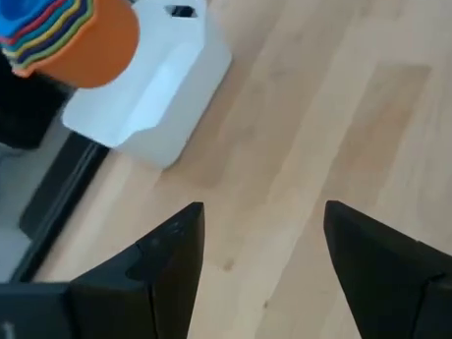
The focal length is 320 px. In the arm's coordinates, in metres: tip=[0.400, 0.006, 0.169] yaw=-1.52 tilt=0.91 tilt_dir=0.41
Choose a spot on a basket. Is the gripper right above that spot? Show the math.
Basket: at (148, 82)
Spot straight below the gripper: (343, 283)
Offset right in the image ≈ -0.231 m
Offset up in the image ≈ 0.290 m
Image right, in the arm's axes = (cos(yaw), sin(yaw)) = (cos(-1.52), sin(-1.52)) = (0.051, -0.999)
Image up, in the arm's axes = (-sin(yaw), cos(yaw)) = (0.999, 0.051)
Move = offset right × image right + offset up × image up = -0.231 × (0.051, -0.999) + 0.290 × (0.999, 0.051) = (0.278, 0.246) m
New position = tip + move = (0.400, 0.006) + (0.278, 0.246) = (0.678, 0.252) m
Length of the move = √(0.278² + 0.246²) = 0.371 m
Lined up (within 0.02 m)? 0.371 ≥ 0.02, so no
